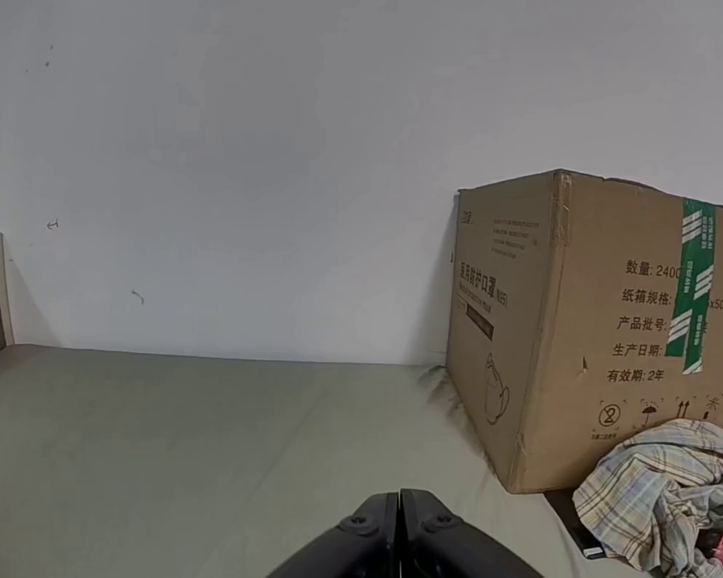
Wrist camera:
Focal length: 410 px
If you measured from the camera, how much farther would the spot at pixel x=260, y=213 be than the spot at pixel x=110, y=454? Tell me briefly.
Looks like 484 millimetres.
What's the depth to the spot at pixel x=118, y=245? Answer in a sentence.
The depth is 1113 millimetres.
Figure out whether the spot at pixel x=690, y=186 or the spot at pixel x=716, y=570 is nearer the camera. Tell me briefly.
the spot at pixel x=716, y=570
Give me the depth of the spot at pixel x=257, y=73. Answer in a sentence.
Its depth is about 1028 millimetres.
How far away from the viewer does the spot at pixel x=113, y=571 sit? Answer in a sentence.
That's 369 millimetres.
